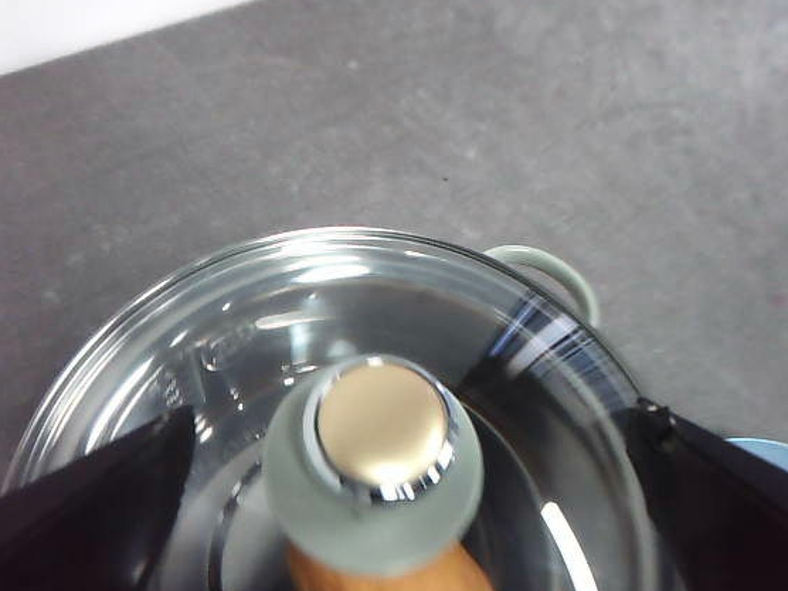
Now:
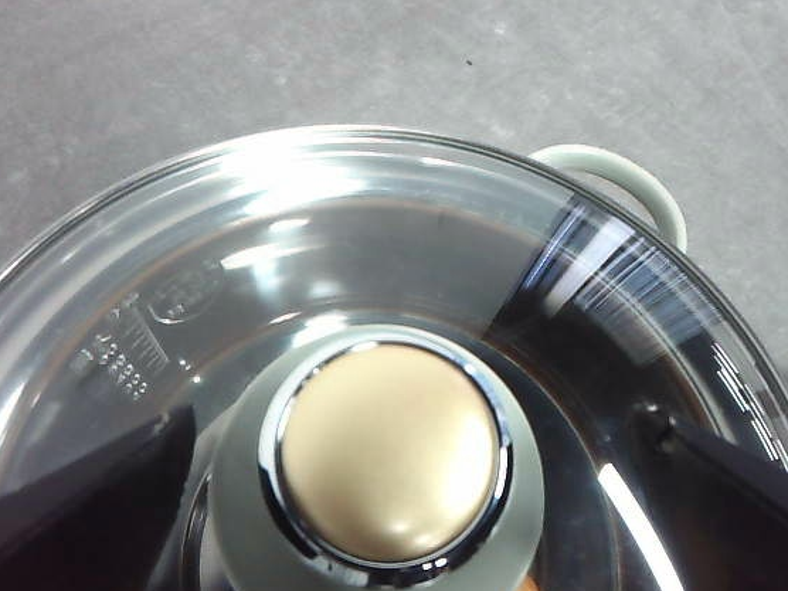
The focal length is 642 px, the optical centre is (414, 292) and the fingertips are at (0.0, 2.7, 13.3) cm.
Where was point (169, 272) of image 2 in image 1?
[218, 328]
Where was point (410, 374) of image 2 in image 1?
[398, 383]
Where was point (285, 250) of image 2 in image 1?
[302, 316]
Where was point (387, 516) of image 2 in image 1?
[380, 460]
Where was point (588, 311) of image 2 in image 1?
[527, 369]
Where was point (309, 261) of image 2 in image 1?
[319, 326]
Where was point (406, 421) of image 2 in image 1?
[394, 409]
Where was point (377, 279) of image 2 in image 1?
[372, 343]
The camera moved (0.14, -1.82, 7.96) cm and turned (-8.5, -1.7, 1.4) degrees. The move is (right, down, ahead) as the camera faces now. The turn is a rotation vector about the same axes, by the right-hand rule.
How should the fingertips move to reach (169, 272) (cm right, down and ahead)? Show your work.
In image 1: (218, 328)
Lens distortion: small
With the camera's turn undone = (218, 328) rotated by (8.5, 1.7, -1.4) degrees = (238, 237)
Disparity in x = 238 - 169 = 69 px
Pixels from centre = 238 - 414 = -176 px
Depth = (focal length * move right - pixels from centre * move ahead) / disparity = (642 * 0.14 - (-176) * 7.96) / 69 = (89.88 - (-1400.96)) / 69 = 1490.84 / 69 = 21.6 cm
Right of the camera = (x - centre x) * depth / focal length = (169 - 414) * 21.6 / 642 = -8.2 cm
Down from the camera = (y - centre y) * depth / focal length = (272 - 292) * 21.6 / 642 = -0.7 cm
From the fingertips = (right, down, depth) - fingertips = (-8.2, -0.7, 21.6) - (0.0, 2.7, 13.3) = (-8.2, -3.4, 8.3) cm
Between the fingers? no
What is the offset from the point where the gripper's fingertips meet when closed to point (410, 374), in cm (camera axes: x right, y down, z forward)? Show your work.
In image 1: (398, 383)
Lens distortion: small
With the camera's turn undone = (398, 383) rotated by (8.5, 1.7, -1.4) degrees = (418, 287)
Disparity in y = 287 - 374 = -87 px
Pixels from centre = 287 - 292 = -5 px
Depth = (focal length * move down - pixels from centre * move ahead) / disparity = (642 * (-1.82) - (-5) * 7.96) / (-87) = (-1168.44 - (-39.8)) / (-87) = -1128.64 / (-87) = 13.0 cm
Right of the camera = (x - centre x) * depth / focal length = (410 - 414) * 13.0 / 642 = -0.1 cm
Down from the camera = (y - centre y) * depth / focal length = (374 - 292) * 13.0 / 642 = 1.7 cm
From the fingertips = (right, down, depth) - fingertips = (-0.1, 1.7, 13.0) - (0.0, 2.7, 13.3) = (-0.1, -1.0, -0.3) cm
Between the fingers? maybe
